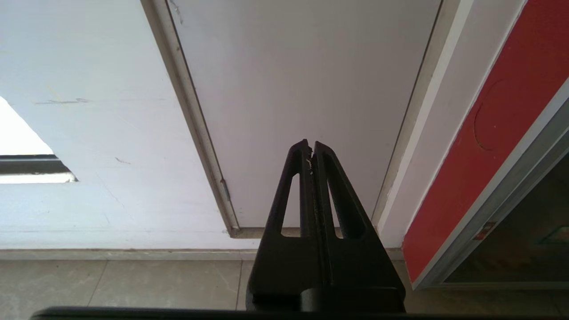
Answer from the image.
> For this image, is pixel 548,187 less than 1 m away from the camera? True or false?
True
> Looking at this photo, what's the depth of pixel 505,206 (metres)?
0.601 m
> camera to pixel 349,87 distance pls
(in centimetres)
64.5 cm
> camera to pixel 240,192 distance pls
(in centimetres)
93.9 cm
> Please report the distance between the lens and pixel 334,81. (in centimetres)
63.4 cm
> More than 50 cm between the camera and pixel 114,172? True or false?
True
